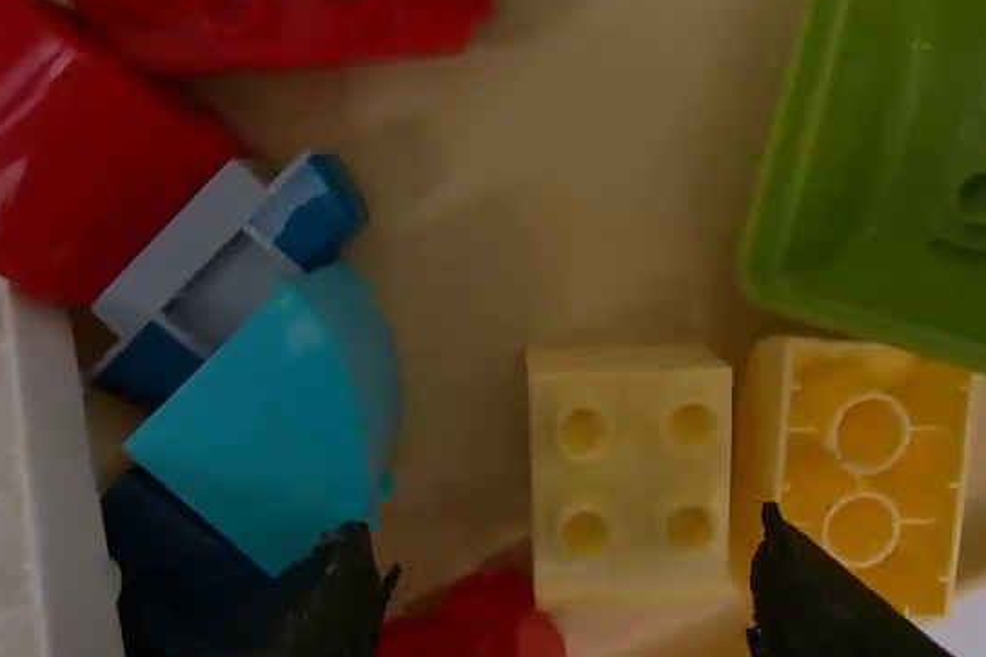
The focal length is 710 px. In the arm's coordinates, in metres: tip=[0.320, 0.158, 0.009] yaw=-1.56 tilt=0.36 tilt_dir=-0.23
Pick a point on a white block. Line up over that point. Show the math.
White block: at (26, 500)
Spot straight below the gripper: (551, 509)
Gap right in the image ≈ -0.067 m
Gap up in the image ≈ 0.013 m
Image right, in the arm's axes = (cos(yaw), sin(yaw)) = (cos(-1.56), sin(-1.56)) = (0.011, -1.000)
Image up, in the arm's axes = (-sin(yaw), cos(yaw)) = (1.000, 0.011)
Move = gap right × image right + gap up × image up = -0.067 × (0.011, -1.000) + 0.013 × (1.000, 0.011) = (0.012, 0.067) m
Goal = tip + move = (0.320, 0.158) + (0.012, 0.067) = (0.332, 0.225) m
Length of the move = √(0.012² + 0.067²) = 0.068 m
Already lined up (within 0.02 m)? 0.068 ≥ 0.02, so no
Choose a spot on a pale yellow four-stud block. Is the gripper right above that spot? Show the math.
Pale yellow four-stud block: at (629, 472)
Spot straight below the gripper: (551, 509)
Gap right in the image ≈ 0.012 m
Gap up in the image ≈ 0.006 m
Image right, in the arm's axes = (cos(yaw), sin(yaw)) = (cos(-1.56), sin(-1.56)) = (0.011, -1.000)
Image up, in the arm's axes = (-sin(yaw), cos(yaw)) = (1.000, 0.011)
Move = gap right × image right + gap up × image up = 0.012 × (0.011, -1.000) + 0.006 × (1.000, 0.011) = (0.006, -0.012) m
Goal = tip + move = (0.320, 0.158) + (0.006, -0.012) = (0.326, 0.146) m
Length of the move = √(0.006² + (-0.012)²) = 0.013 m
Lined up (within 0.02 m)? 0.013 < 0.02, so yes
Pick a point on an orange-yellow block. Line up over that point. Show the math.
Orange-yellow block: at (865, 472)
Spot straight below the gripper: (551, 509)
Gap right in the image ≈ 0.051 m
Gap up in the image ≈ 0.005 m
Image right, in the arm's axes = (cos(yaw), sin(yaw)) = (cos(-1.56), sin(-1.56)) = (0.011, -1.000)
Image up, in the arm's axes = (-sin(yaw), cos(yaw)) = (1.000, 0.011)
Move = gap right × image right + gap up × image up = 0.051 × (0.011, -1.000) + 0.005 × (1.000, 0.011) = (0.006, -0.051) m
Goal = tip + move = (0.320, 0.158) + (0.006, -0.051) = (0.326, 0.107) m
Length of the move = √(0.006² + (-0.051)²) = 0.051 m
Already lined up (within 0.02 m)? 0.051 ≥ 0.02, so no
